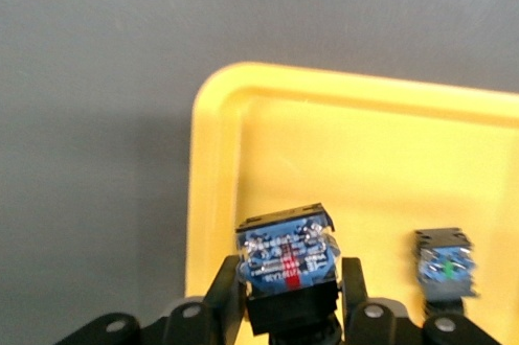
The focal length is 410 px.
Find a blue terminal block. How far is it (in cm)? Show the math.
Position in the image: (288, 248)
Edge pixels: (241, 260), (334, 240)
Size in pixels = sqrt((334 - 241)^2 + (260 - 240)^2) = 95 px
Real size: about 3.5 cm
Depth = focal length * real size / size in pixels = 410 * 3.5 / 95 = 15.1 cm
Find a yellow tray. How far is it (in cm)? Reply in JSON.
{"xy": [399, 157], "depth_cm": 28.3}
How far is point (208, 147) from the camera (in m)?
0.261
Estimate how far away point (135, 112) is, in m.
0.287
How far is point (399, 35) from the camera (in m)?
0.265
